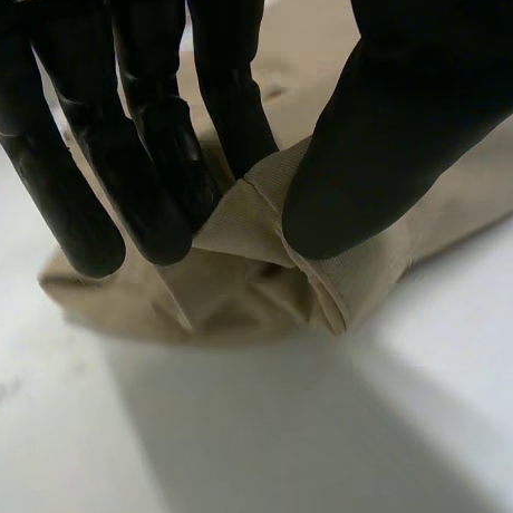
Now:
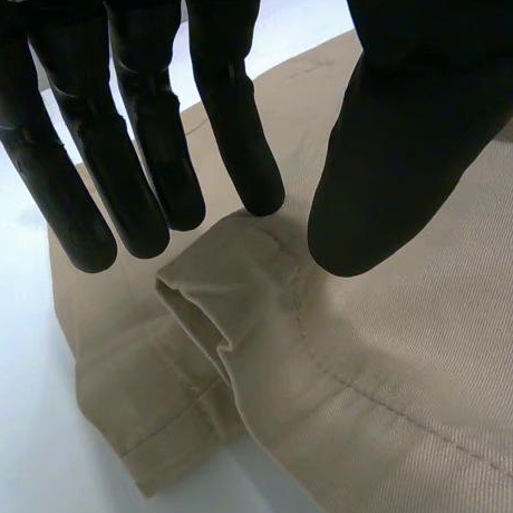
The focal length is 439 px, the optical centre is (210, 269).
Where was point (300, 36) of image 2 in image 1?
out of view
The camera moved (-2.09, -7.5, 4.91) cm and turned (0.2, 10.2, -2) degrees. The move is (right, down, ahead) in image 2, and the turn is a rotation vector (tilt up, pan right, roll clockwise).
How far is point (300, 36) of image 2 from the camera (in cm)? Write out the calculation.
In image 1: out of view, so can't triangulate
Depth ~ 49.2 cm
